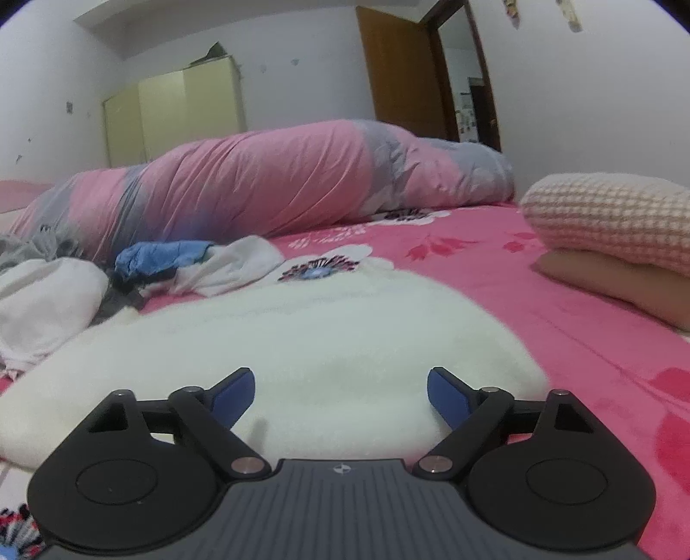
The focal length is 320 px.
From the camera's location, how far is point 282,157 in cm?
66.2

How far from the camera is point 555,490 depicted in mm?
42

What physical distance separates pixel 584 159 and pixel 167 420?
166.5 cm

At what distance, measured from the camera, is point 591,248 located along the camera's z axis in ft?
0.870

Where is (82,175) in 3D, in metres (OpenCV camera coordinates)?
(-0.657, -0.306, 0.574)

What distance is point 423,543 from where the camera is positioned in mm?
37

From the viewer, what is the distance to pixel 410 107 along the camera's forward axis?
2137 mm

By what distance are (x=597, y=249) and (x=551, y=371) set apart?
0.578 feet

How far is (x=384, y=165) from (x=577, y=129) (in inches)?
43.49

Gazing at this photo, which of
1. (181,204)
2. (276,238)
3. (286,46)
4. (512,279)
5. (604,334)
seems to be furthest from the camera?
(286,46)

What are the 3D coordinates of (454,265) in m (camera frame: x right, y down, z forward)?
(0.160, -0.044, 0.437)

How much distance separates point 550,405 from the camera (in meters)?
0.073

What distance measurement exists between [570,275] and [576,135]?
133.1 cm

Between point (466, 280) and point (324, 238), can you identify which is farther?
point (324, 238)

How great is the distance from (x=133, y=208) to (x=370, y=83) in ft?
6.777

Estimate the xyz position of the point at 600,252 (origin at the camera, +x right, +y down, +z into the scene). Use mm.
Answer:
(274, -46, 259)

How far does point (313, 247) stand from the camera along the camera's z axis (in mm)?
641

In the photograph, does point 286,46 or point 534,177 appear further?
point 286,46

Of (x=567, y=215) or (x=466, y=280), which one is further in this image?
(x=466, y=280)

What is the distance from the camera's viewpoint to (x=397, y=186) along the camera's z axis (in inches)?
32.01

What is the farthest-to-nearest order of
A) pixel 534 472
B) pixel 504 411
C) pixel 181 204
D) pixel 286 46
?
pixel 286 46 > pixel 181 204 > pixel 504 411 > pixel 534 472

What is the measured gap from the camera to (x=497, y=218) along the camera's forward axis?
0.686m

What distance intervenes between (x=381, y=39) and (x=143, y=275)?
7.861ft
